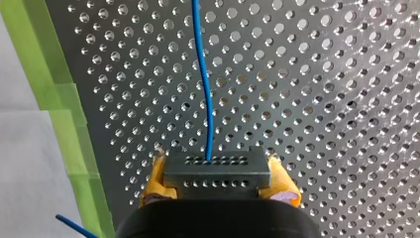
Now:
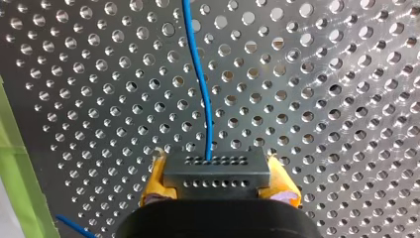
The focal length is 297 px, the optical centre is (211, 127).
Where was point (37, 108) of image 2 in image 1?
[108, 143]
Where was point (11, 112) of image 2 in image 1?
[88, 147]
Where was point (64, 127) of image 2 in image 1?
[129, 156]
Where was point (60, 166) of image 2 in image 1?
[124, 186]
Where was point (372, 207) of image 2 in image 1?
[367, 204]
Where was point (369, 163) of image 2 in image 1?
[362, 166]
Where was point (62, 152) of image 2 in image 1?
[127, 175]
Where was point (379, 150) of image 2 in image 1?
[369, 159]
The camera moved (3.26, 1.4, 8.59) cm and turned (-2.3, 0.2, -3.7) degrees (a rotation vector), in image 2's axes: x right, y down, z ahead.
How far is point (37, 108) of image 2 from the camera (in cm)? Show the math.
In image 1: (108, 143)
Lens distortion: small
With the camera's turn undone = (108, 143) rotated by (2.3, -0.2, 3.7) degrees = (106, 124)
Parallax in x = 106 - 37 = 69 px
Pixels from centre = 106 - 211 = -105 px
Depth = (focal length × move right - pixels from centre × move ahead) / parallax = (297 × 3.26 - (-105) × 8.59) / 69 = (968.22 - (-901.95)) / 69 = 1870.17 / 69 = 27.1 cm
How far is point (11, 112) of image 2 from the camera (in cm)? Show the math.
In image 1: (88, 147)
Lens distortion: small
With the camera's turn undone = (88, 147) rotated by (2.3, -0.2, 3.7) degrees = (86, 127)
Parallax in x = 86 - 11 = 75 px
Pixels from centre = 86 - 211 = -125 px
Depth = (focal length × move right - pixels from centre × move ahead) / parallax = (297 × 3.26 - (-125) × 8.59) / 75 = (968.22 - (-1073.75)) / 75 = 2041.97 / 75 = 27.2 cm
